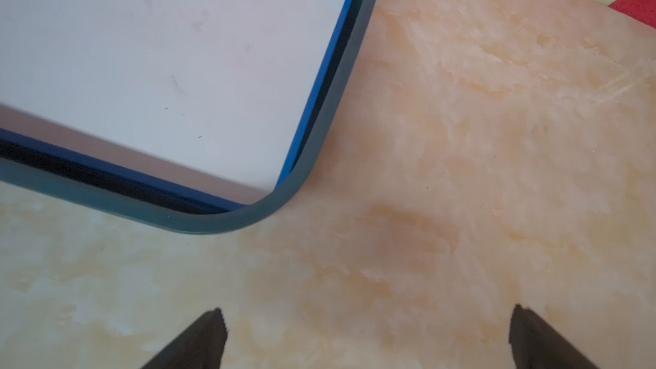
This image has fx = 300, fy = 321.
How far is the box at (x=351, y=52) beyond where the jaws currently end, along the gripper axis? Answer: 13 centimetres more.
